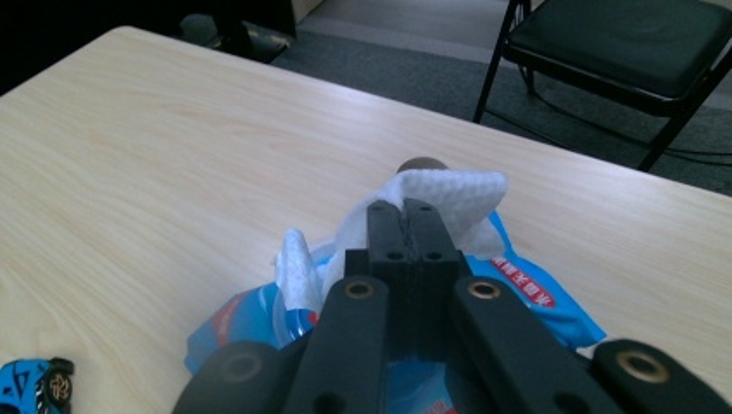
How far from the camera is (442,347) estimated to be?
8.2cm

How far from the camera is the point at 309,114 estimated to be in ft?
1.33

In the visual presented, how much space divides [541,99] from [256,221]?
127.8 centimetres

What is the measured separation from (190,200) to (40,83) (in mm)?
348

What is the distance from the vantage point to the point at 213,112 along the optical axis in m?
0.42

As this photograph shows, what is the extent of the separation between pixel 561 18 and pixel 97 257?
1.03 m

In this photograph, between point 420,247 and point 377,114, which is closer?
point 420,247

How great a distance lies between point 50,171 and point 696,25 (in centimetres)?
120.4

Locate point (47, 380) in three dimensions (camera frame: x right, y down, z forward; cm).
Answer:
(-20.7, 11.3, 24.3)

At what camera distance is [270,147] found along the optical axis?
1.251 ft

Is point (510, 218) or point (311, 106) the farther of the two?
point (311, 106)

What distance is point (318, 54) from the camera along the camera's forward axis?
1673 mm

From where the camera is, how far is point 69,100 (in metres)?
0.47

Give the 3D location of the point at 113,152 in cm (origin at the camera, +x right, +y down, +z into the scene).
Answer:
(-27.1, -5.8, 40.1)

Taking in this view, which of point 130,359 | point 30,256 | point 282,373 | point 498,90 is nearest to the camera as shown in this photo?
point 282,373

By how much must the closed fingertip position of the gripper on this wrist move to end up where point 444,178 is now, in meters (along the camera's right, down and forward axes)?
(0.019, -0.017, 0.021)

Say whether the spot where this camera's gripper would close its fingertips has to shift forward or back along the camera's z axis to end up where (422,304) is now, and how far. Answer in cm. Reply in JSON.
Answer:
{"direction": "back", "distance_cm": 3.2}

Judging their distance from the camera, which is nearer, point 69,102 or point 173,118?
point 173,118

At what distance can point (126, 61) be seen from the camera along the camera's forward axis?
0.51 meters

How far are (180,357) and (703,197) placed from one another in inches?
16.43

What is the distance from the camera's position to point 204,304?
286 mm

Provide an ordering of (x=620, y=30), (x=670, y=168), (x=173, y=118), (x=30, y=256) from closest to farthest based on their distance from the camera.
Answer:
(x=30, y=256), (x=173, y=118), (x=620, y=30), (x=670, y=168)

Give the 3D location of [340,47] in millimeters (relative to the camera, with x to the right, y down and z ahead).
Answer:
(-109, -718, 1687)

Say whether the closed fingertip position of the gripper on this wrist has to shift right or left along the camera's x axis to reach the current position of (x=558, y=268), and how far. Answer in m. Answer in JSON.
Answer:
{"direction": "right", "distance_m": 0.134}

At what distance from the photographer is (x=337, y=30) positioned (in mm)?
1757

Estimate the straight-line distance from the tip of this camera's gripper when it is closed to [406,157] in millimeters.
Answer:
249

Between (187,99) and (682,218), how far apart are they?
50.3cm
